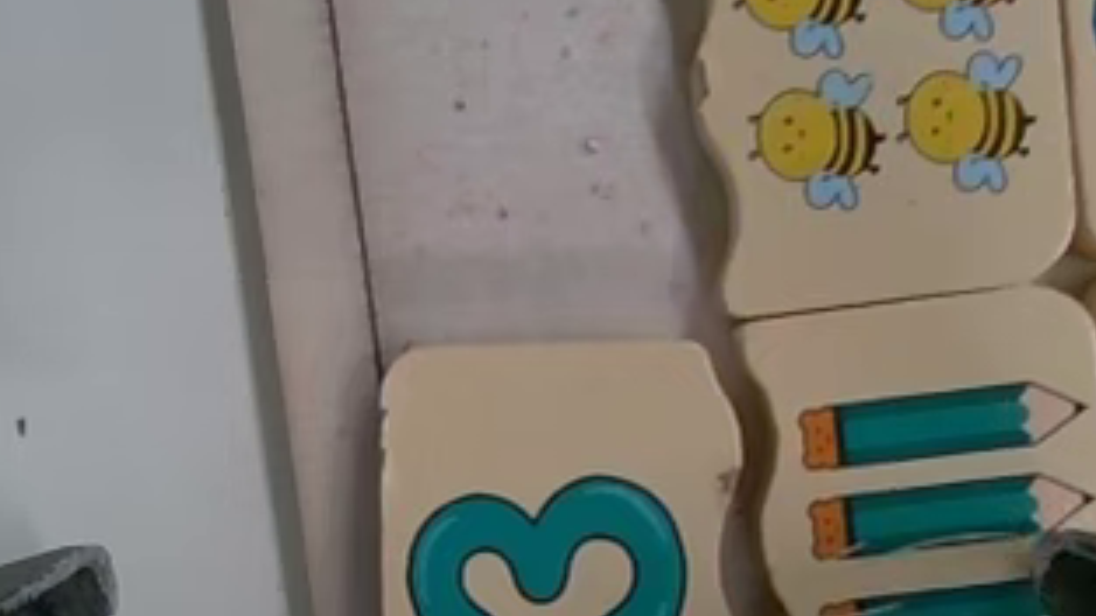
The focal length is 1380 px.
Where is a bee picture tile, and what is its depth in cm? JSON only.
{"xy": [880, 61], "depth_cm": 10.6}
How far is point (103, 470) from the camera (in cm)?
11.7
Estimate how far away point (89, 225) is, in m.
0.115
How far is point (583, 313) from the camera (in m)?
0.111
